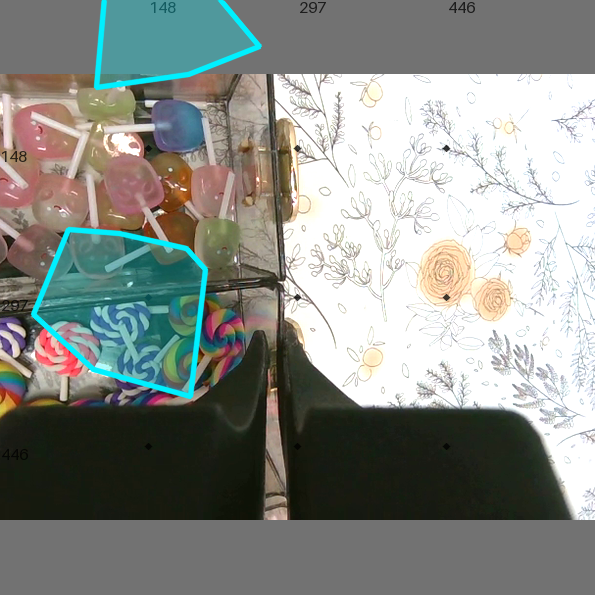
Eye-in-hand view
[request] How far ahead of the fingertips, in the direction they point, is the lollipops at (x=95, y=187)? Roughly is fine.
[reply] About 0.04 m
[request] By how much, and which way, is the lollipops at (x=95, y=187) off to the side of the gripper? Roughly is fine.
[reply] Left: 0.07 m
